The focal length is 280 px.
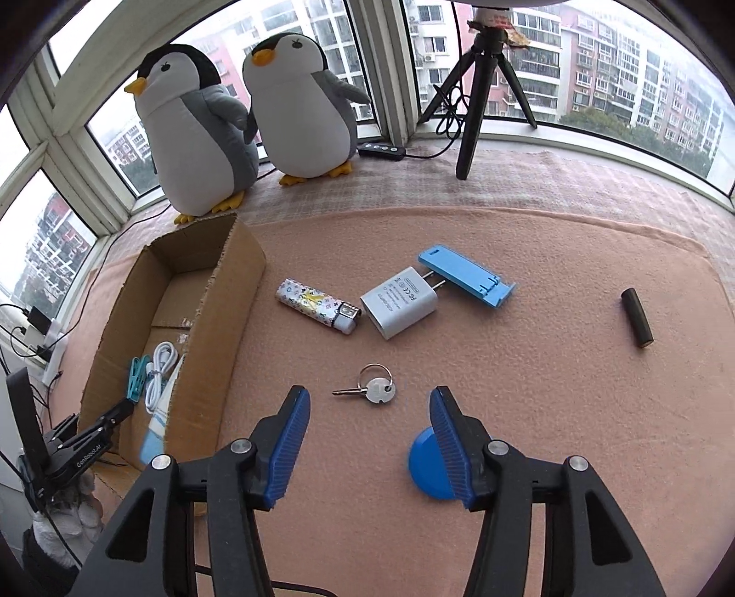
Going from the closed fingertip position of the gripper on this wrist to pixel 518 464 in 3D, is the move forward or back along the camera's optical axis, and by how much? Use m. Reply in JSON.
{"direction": "back", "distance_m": 0.064}

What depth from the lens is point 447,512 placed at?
0.471ft

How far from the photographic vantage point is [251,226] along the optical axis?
32.8 cm

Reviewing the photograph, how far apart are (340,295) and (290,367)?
74 mm

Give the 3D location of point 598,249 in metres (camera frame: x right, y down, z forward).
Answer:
(0.232, -0.070, 0.210)

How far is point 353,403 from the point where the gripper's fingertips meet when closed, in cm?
6.9

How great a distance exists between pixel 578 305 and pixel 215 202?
0.47 metres

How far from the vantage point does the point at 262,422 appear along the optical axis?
88 millimetres

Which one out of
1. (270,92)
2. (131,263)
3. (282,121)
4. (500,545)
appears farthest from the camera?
(131,263)

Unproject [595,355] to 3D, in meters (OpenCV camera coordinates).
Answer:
(0.176, 0.028, 0.168)

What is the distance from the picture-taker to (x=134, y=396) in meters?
0.22

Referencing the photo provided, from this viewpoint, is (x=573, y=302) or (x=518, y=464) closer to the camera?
(x=518, y=464)

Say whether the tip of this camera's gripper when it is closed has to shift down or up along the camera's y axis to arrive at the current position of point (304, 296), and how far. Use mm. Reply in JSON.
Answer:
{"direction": "up", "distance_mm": 55}

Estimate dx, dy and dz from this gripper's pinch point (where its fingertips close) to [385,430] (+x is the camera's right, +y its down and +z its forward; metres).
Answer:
(0.010, 0.038, 0.050)

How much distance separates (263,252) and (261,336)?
0.301ft

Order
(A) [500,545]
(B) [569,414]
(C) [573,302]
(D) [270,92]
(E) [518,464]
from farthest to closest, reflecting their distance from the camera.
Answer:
(D) [270,92] > (C) [573,302] > (B) [569,414] > (E) [518,464] > (A) [500,545]

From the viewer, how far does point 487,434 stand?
8.1 cm

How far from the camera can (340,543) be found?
0.14 meters

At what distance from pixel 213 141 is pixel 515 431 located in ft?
1.51

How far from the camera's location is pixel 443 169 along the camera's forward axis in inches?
12.09

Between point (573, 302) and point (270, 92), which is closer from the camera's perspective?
point (573, 302)

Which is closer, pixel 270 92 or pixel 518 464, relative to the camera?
pixel 518 464

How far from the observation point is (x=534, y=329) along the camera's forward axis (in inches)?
7.50

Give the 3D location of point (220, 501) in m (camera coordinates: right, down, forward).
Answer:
(-0.036, 0.045, 0.051)

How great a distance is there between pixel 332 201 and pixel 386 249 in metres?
0.11

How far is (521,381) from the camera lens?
0.17 m

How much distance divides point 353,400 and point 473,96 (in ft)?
1.08
